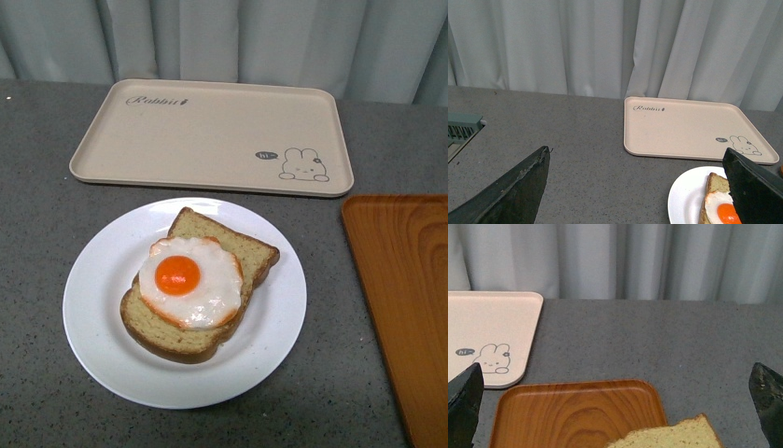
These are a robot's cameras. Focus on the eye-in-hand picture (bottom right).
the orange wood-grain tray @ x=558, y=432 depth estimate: 402 millimetres
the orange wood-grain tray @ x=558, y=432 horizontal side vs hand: Left
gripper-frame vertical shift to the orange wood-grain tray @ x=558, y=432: 277 millimetres down
